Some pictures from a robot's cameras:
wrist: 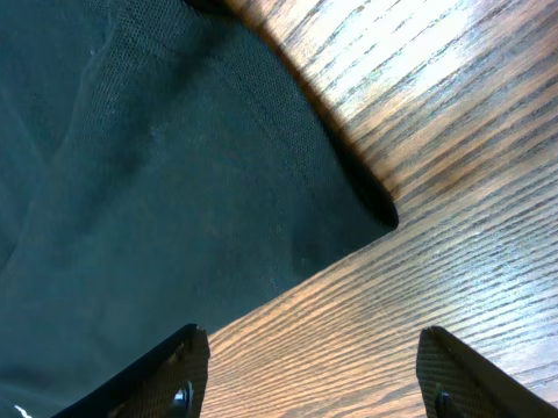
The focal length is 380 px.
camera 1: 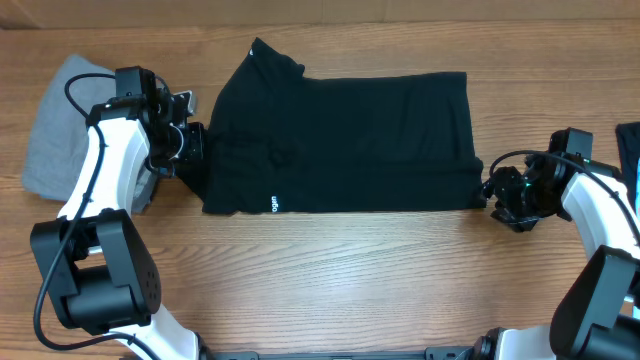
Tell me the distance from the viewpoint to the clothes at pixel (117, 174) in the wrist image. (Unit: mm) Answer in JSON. {"result_mm": 166}
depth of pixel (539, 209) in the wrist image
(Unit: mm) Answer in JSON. {"result_mm": 102}
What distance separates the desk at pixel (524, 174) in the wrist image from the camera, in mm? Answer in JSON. {"result_mm": 100}
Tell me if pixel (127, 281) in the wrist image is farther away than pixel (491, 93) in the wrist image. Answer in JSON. {"result": true}
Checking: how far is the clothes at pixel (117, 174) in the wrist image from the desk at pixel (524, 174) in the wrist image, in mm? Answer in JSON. {"result_mm": 152}
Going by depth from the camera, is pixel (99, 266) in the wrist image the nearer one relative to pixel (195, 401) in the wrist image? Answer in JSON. {"result": false}
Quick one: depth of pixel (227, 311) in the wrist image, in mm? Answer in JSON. {"result_mm": 186}
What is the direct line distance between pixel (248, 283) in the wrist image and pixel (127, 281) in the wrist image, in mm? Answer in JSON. {"result_mm": 75}
